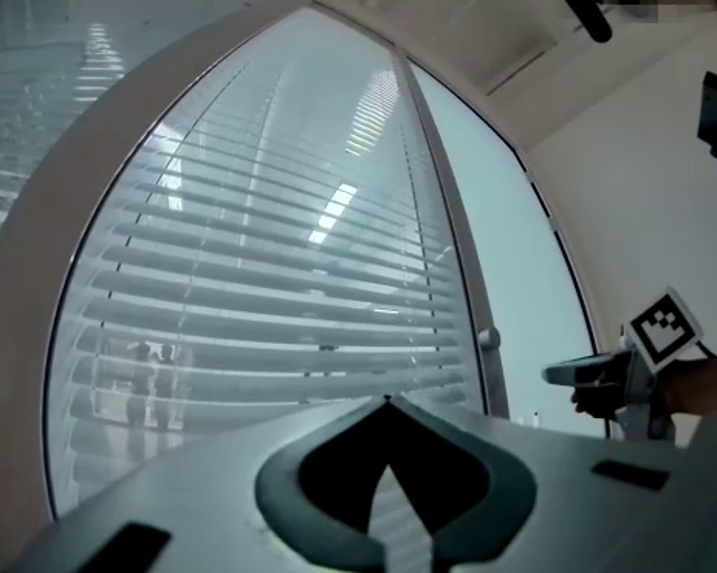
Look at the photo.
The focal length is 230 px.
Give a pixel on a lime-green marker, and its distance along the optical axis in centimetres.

I can't answer that: there isn't a lime-green marker in the photo.

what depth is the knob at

Maybe 26.1 centimetres.

